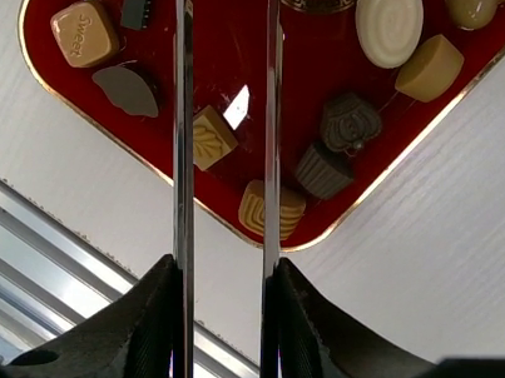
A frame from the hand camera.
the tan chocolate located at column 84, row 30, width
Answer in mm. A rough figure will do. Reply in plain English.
Looks like 26 mm.
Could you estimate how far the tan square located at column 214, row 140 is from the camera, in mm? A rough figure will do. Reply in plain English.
The depth is 219 mm.
